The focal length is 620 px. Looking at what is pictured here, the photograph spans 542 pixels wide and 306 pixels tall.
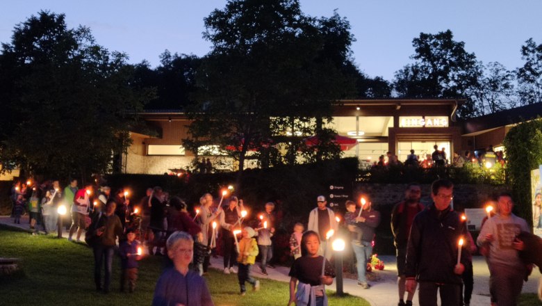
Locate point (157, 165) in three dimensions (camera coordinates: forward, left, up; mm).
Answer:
(39156, 7195, -814)

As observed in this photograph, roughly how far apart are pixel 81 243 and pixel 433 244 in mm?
14302

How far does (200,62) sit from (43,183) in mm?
7838

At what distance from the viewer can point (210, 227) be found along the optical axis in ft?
50.3

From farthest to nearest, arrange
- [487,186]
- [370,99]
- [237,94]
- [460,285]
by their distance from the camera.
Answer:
[370,99], [487,186], [237,94], [460,285]

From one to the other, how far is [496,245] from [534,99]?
61.2m

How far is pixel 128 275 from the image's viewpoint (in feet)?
38.8

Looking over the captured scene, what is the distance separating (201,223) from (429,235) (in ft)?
28.5

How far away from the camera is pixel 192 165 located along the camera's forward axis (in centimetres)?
2309

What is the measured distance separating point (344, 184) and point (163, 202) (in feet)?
15.9

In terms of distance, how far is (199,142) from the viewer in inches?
865

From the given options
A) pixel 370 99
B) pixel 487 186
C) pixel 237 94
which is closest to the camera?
pixel 237 94

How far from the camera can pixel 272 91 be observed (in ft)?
70.1

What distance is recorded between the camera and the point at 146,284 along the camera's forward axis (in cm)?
1301

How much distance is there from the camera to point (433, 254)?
6352 mm

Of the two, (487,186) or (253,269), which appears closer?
(253,269)

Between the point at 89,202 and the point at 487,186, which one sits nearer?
the point at 89,202

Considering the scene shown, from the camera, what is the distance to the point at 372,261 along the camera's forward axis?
16859 mm

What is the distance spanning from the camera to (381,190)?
27.8 metres

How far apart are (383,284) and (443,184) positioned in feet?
28.2

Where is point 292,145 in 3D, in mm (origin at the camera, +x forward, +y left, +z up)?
(21906, -751, 283)

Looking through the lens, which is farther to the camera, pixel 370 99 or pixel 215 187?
pixel 370 99

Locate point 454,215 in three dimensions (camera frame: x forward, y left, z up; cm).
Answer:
(651, -194, -65)
